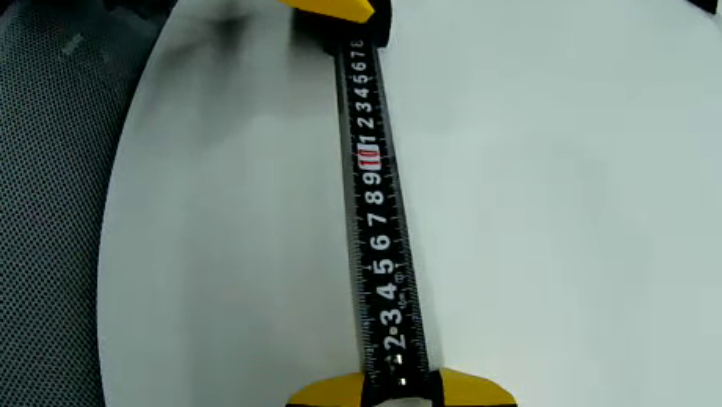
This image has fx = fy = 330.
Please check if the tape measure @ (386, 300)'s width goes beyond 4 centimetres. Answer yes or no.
No.
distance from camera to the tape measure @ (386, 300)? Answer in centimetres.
11.5
